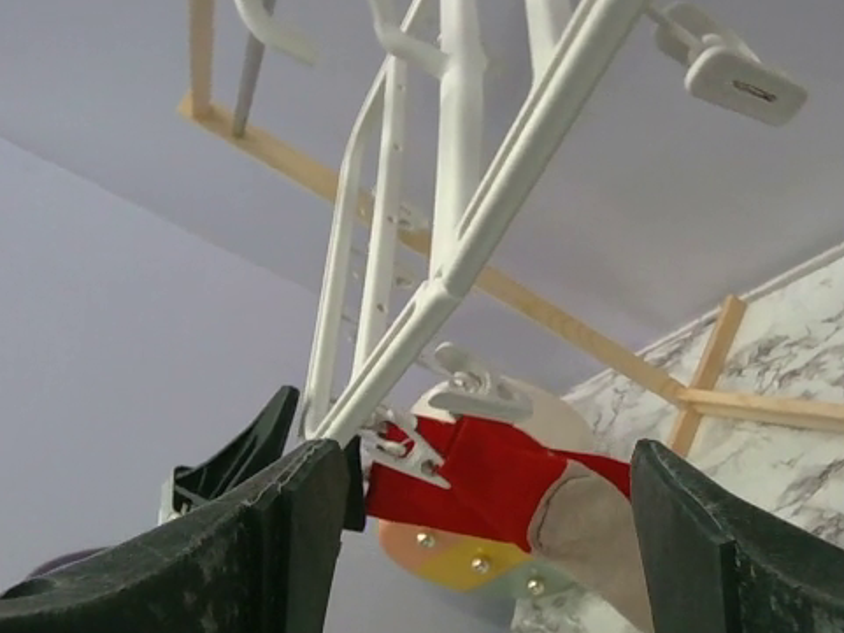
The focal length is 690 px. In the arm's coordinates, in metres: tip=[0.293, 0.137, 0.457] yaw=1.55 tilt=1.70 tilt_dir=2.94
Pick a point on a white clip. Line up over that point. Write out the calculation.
White clip: at (476, 391)
Spot straight below the gripper: right of the image
Gap right in the image ≈ -0.088 m
Gap up in the image ≈ 0.146 m
Image right, in the arm's axes = (cos(yaw), sin(yaw)) = (cos(1.55), sin(1.55)) = (0.021, 1.000)
Image up, in the arm's axes = (-sin(yaw), cos(yaw)) = (-1.000, 0.021)
Move = gap right × image right + gap up × image up = -0.088 × (0.021, 1.000) + 0.146 × (-1.000, 0.021) = (-0.148, -0.085) m
New position = tip + move = (0.293, 0.137) + (-0.148, -0.085) = (0.145, 0.052) m
Distance to move = √((-0.148)² + (-0.085)²) = 0.171 m
Lined up to begin with (within 0.02 m)? 0.171 ≥ 0.02, so no
